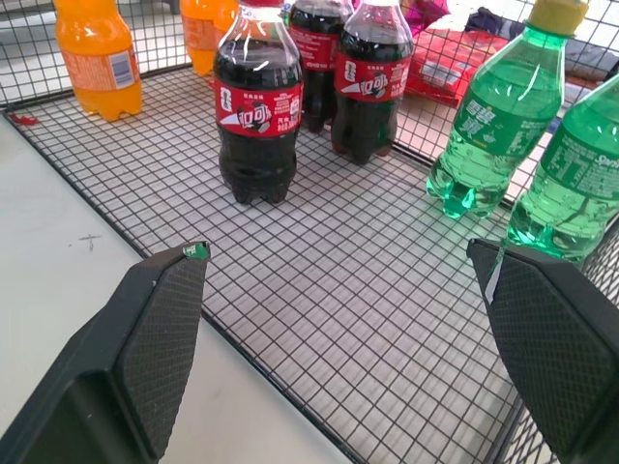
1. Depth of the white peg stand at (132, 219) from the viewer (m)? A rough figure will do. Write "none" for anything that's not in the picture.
none
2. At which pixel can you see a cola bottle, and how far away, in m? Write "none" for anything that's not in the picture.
(256, 115), 0.26 m
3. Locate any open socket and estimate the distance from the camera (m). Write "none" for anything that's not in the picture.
none
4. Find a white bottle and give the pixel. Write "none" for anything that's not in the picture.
none
